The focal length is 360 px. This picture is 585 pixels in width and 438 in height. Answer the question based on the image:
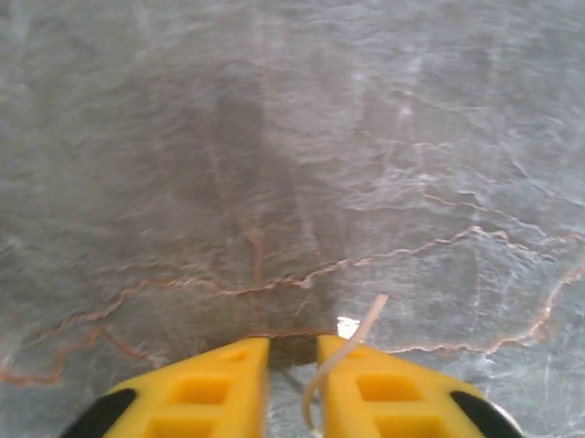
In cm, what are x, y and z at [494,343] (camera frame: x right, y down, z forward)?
(6.4, 3.8, 11.1)

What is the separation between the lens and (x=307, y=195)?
0.083m

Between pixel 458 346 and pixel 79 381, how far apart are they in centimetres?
10.2

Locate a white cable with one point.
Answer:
(373, 313)

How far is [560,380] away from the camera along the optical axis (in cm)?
12.3

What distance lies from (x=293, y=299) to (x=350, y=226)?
0.075 ft

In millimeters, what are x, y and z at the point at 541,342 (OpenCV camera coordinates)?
(83, 40, 116)

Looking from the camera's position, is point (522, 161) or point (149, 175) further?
point (522, 161)

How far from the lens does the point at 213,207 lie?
0.258ft

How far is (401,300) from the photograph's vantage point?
9.8 cm

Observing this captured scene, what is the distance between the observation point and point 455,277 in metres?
0.100

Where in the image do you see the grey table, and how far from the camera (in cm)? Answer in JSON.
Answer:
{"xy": [275, 137], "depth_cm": 7.8}

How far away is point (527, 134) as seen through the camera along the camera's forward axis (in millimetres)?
94

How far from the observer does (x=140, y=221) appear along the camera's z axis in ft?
0.248

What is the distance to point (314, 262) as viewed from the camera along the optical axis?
3.47 inches

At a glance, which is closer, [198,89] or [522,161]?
[198,89]

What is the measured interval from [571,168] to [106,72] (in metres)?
0.120
